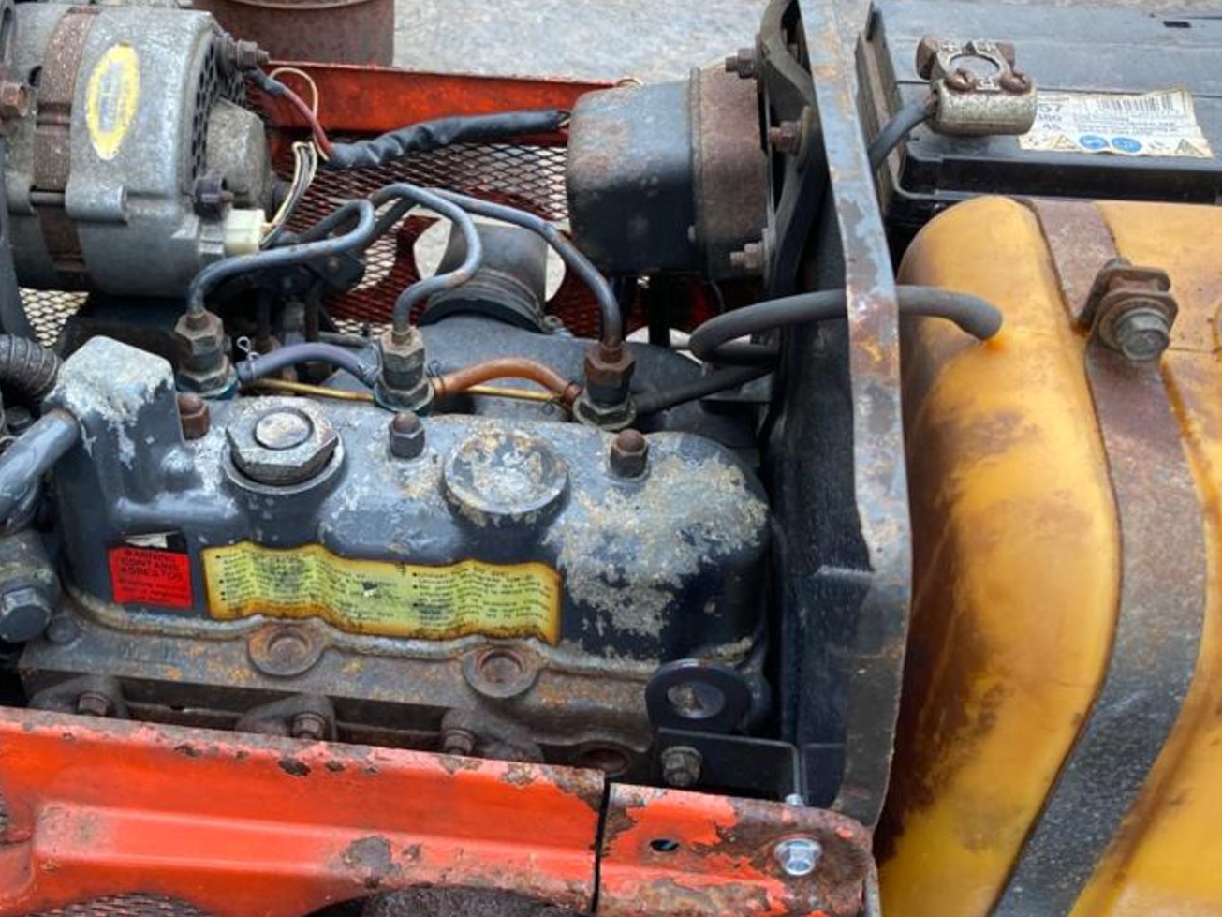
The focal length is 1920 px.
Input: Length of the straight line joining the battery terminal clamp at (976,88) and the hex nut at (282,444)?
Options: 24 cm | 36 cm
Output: 36 cm
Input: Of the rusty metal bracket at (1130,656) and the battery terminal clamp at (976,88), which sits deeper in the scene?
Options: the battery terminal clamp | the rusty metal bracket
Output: the battery terminal clamp
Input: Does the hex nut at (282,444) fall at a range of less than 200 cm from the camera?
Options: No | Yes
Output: Yes
